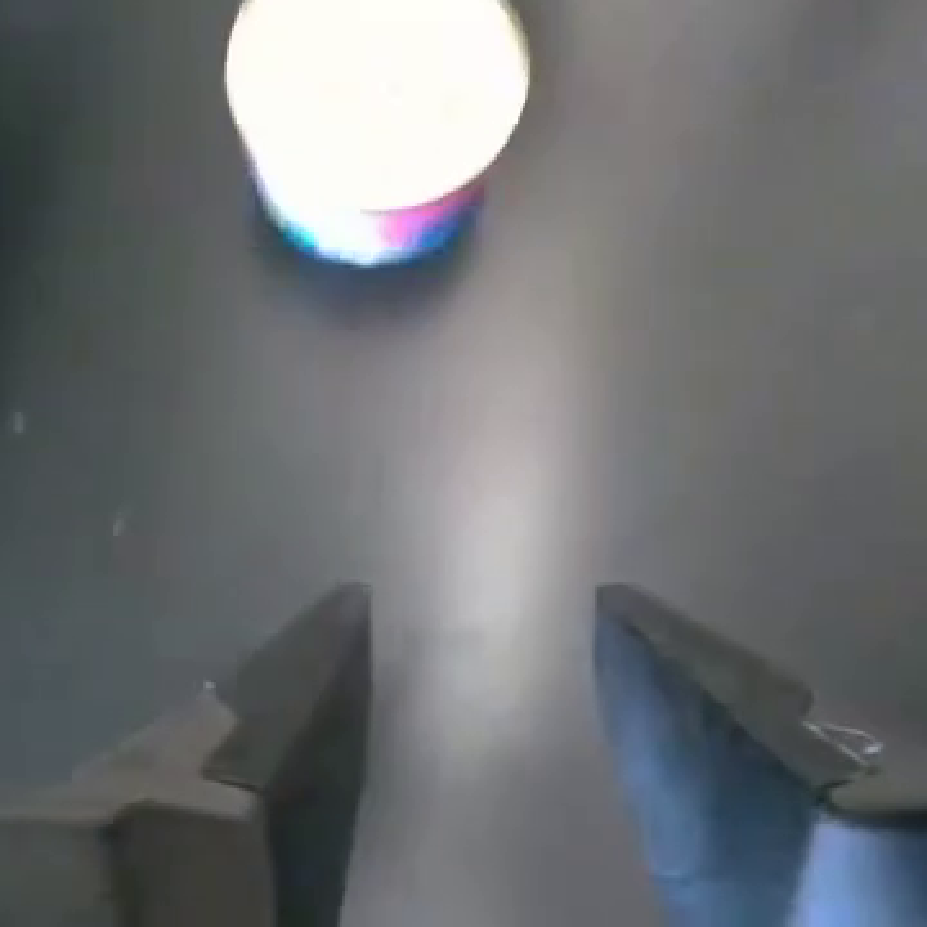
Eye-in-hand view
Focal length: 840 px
With 53 millimetres more along my pointing direction, would I still be short of the can located at column 397, row 86? Yes or no?
yes
Left/right offset of the can located at column 397, row 86 with respect to the end effector? A rough figure will do. Spell it out.
thirteen millimetres left
In the wrist-mounted camera's picture, how far above or below the tool's aim does the can located at column 397, row 86 appear? A rough figure will do. Spell it out.
seventy-two millimetres up
